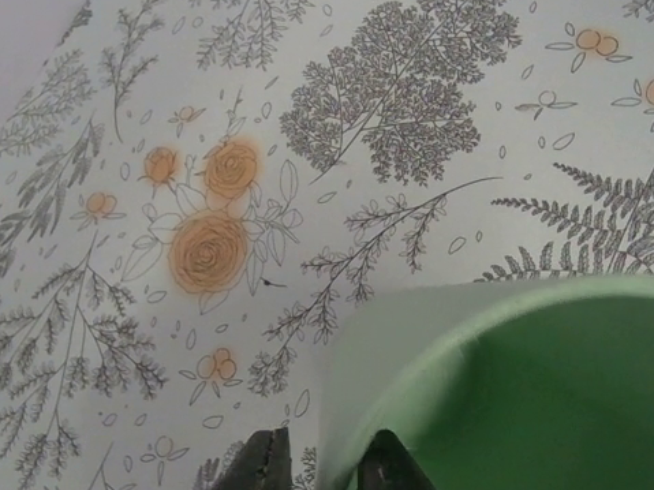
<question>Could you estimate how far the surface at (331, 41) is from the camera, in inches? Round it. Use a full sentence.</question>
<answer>In this image, the depth of the surface at (331, 41) is roughly 11 inches.</answer>
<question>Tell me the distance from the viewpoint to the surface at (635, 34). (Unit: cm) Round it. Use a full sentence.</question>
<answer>The z-distance from the camera to the surface at (635, 34) is 24 centimeters.</answer>
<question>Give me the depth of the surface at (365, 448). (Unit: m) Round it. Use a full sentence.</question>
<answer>From the viewpoint of this photo, the surface at (365, 448) is 0.08 meters away.</answer>
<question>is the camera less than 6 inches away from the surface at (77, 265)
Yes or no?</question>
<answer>No.</answer>
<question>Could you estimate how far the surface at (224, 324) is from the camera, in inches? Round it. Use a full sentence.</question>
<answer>The camera sees the surface at (224, 324) at a depth of 10 inches.</answer>
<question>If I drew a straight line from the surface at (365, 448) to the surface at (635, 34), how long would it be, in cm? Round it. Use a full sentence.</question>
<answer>A straight line from the surface at (365, 448) to the surface at (635, 34) would be 23 centimeters long.</answer>
